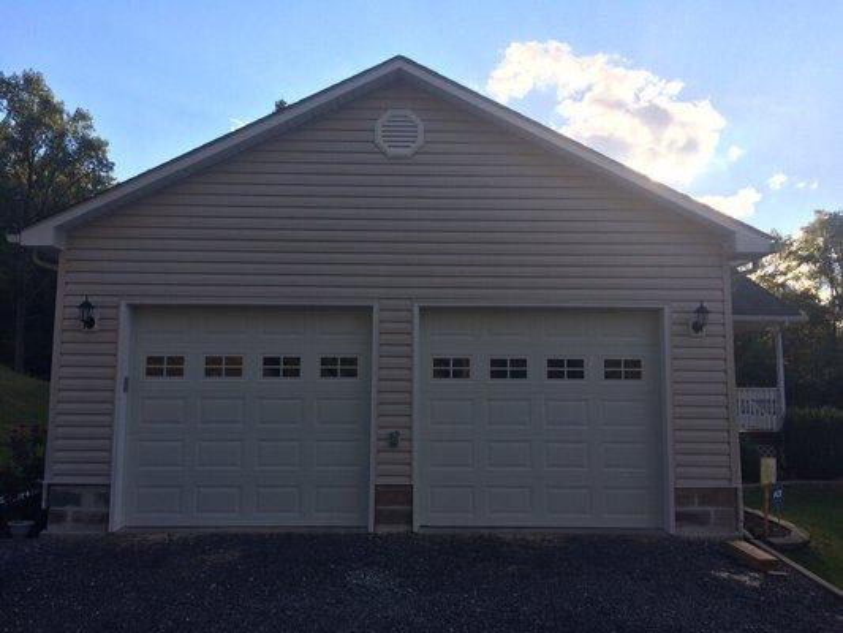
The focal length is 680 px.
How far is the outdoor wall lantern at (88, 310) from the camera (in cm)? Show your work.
Opposite edges: (85, 295), (89, 329)
Physical size ≈ 38.1 cm
Apparent size = sqrt((89 - 85)^2 + (329 - 295)^2) = 34 px
Distance from the camera = focal length * physical size / apparent size = 680 * 38.1 / 34 = 762.0 cm
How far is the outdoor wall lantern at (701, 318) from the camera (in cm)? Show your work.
Opposite edges: (703, 301), (695, 334)
Physical size ≈ 37.0 cm
Apparent size = sqrt((703 - 695)^2 + (334 - 301)^2) = 34 px
Distance from the camera = focal length * physical size / apparent size = 680 * 37.0 / 34 = 740.0 cm
